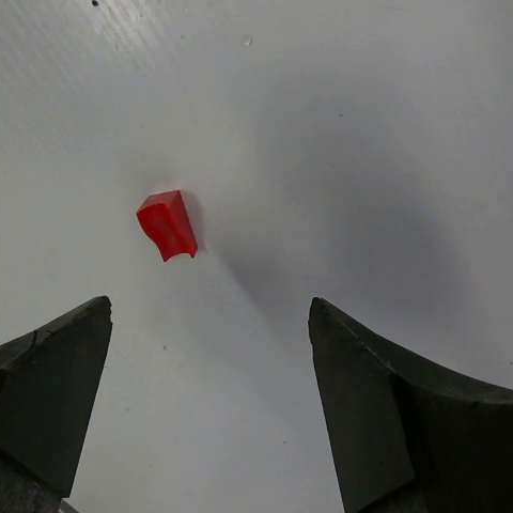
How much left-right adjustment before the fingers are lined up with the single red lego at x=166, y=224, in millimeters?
21 mm to the left
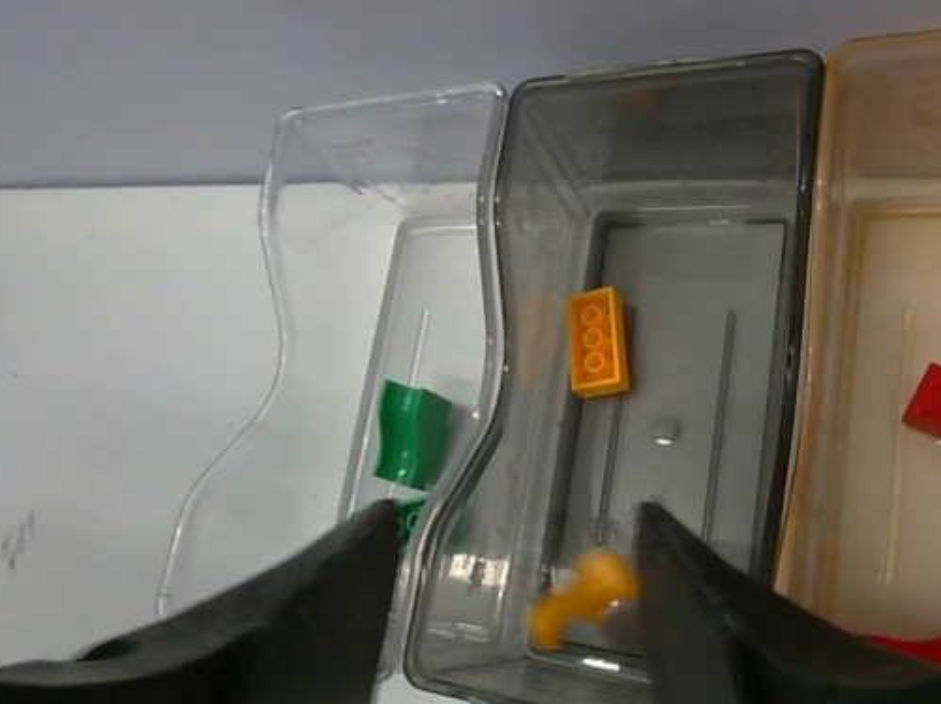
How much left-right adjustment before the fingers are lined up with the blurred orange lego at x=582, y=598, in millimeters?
17 mm to the right
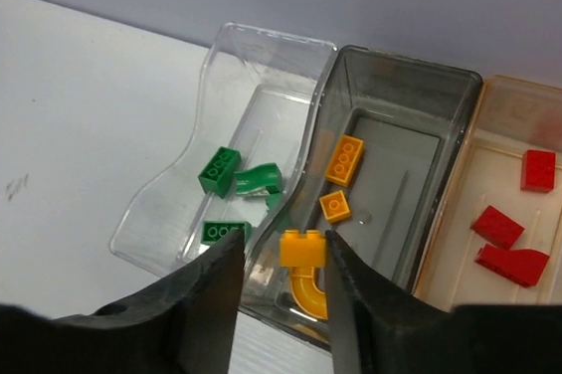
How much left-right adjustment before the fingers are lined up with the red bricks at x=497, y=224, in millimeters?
124 mm to the right
